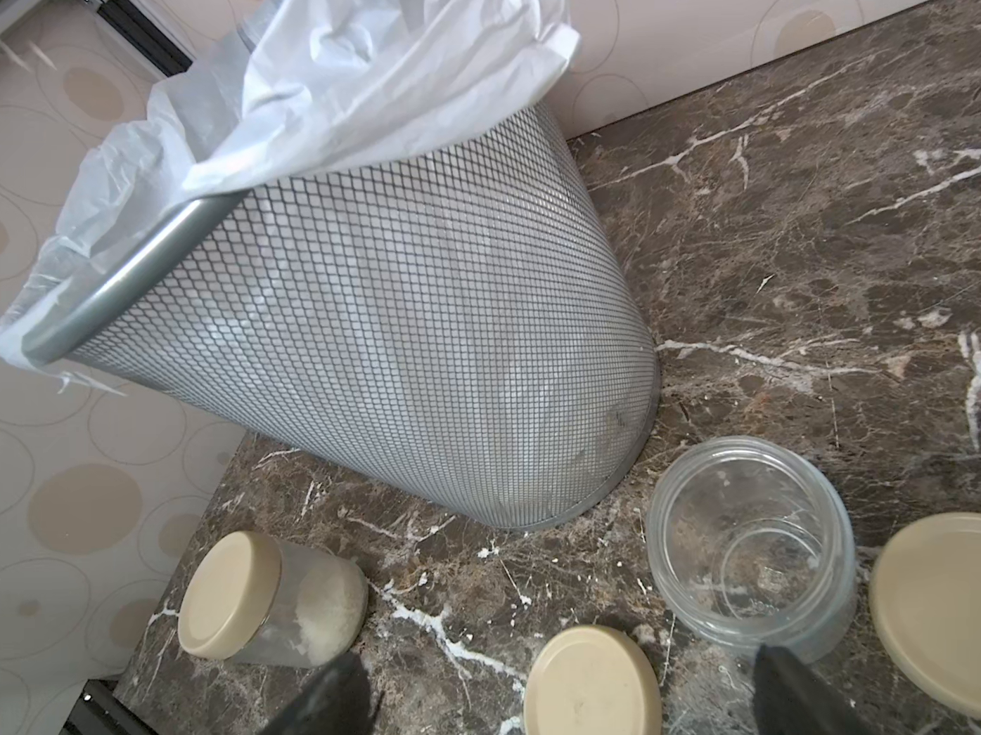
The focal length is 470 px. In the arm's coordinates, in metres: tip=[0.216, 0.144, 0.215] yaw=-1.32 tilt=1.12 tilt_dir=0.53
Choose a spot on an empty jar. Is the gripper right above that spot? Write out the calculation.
Empty jar: pixel (751, 542)
Where the gripper would land: (762, 717)
Offset right in the image: about 0.012 m, ignoring height (the point only appears left of the landing spot because of the viewpoint)
Offset up in the image: about 0.084 m
Image right, in the arm's axes = (cos(yaw), sin(yaw)) = (cos(-1.32), sin(-1.32)) = (0.248, -0.969)
Image up, in the arm's axes = (-sin(yaw), cos(yaw)) = (0.969, 0.248)
Move = offset right * image right + offset up * image up = 0.012 * (0.248, -0.969) + 0.084 * (0.969, 0.248) = (0.084, 0.009) m
Goal = tip + move = (0.216, 0.144) + (0.084, 0.009) = (0.300, 0.153) m
Distance to move = sqrt(0.084^2 + 0.009^2) = 0.084 m
Lined up (within 0.02 m)? 0.084 >= 0.02, so no
